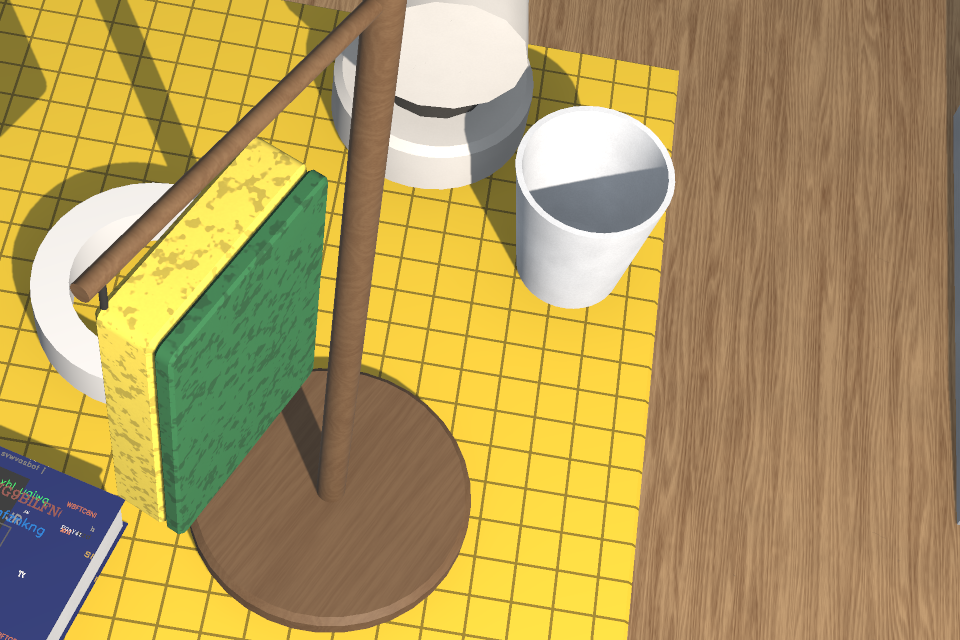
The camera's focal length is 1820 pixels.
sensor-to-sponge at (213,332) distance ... 19 inches
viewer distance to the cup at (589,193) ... 35 inches
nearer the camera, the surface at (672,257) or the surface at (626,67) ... the surface at (626,67)
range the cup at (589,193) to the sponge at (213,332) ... 17 inches
